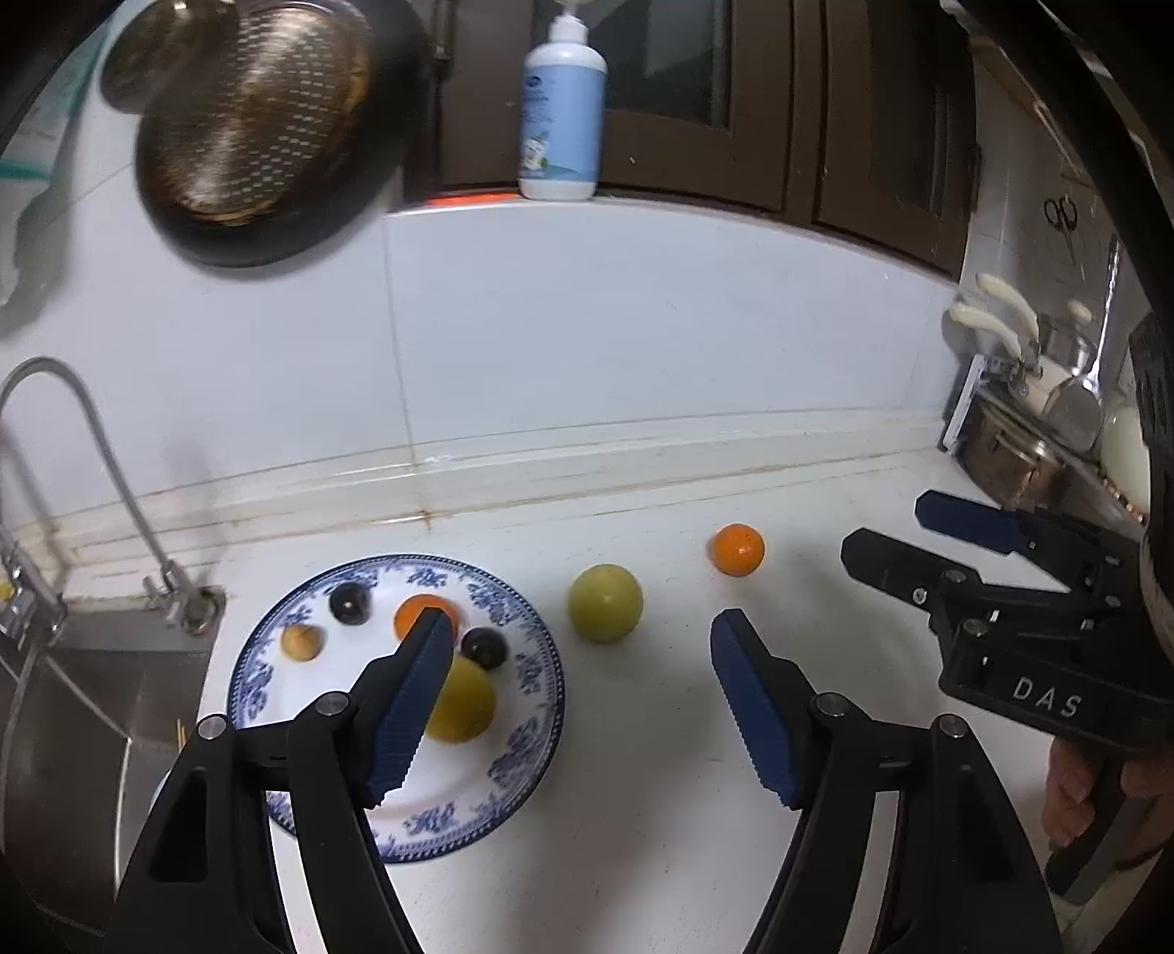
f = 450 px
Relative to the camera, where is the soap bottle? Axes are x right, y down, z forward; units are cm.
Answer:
-1.3, -26.7, 22.6
